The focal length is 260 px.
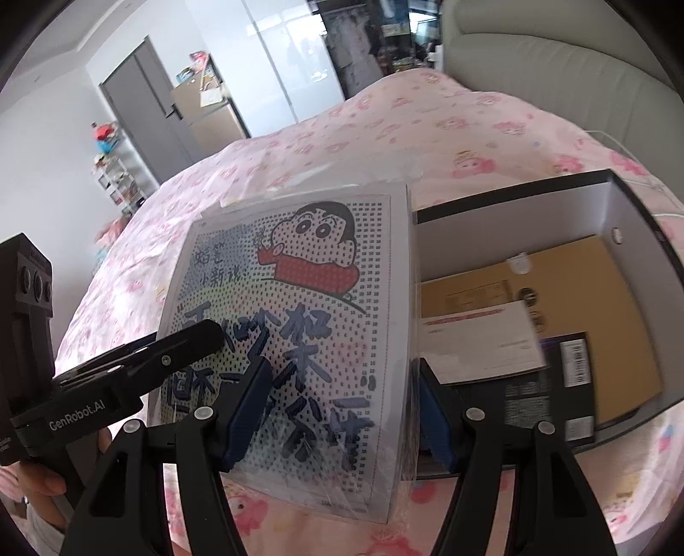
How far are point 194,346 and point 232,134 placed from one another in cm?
225.2

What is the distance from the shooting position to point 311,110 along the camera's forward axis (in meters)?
1.59

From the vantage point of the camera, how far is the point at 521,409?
0.537 feet

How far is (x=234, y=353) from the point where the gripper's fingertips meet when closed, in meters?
0.06

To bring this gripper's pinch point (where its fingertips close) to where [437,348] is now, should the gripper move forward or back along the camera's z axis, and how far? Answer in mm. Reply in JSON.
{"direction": "forward", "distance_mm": 95}

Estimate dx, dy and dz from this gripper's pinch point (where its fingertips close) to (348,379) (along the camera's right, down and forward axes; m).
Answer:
(0.003, 0.000, -0.022)

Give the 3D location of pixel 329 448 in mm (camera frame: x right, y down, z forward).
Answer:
(-4, 66, 98)

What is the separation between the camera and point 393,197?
0.13 meters

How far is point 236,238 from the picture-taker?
0.17m

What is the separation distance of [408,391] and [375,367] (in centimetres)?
1.7

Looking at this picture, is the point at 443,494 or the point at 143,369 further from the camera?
the point at 443,494

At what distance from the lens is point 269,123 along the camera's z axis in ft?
5.49

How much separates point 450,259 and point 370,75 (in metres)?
1.83

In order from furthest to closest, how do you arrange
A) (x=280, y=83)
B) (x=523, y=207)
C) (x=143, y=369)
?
(x=280, y=83), (x=523, y=207), (x=143, y=369)

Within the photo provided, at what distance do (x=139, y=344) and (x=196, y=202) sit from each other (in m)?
0.91

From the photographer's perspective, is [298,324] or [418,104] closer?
[298,324]

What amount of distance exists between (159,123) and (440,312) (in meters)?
3.15

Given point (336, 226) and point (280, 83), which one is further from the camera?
point (280, 83)

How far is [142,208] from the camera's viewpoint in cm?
118.0

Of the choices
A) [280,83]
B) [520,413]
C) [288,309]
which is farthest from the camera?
[280,83]

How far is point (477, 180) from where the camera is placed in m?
0.38

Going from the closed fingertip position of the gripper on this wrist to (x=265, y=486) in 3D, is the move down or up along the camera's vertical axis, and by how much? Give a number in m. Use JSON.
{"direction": "down", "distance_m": 0.064}

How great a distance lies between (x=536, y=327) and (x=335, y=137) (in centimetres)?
89.4

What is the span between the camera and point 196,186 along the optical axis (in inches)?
37.88

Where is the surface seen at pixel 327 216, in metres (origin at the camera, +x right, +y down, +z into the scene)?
(-0.006, -0.043, 0.144)

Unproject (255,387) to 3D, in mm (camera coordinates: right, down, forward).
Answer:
(-32, 36, 92)

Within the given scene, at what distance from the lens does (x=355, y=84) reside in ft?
4.74
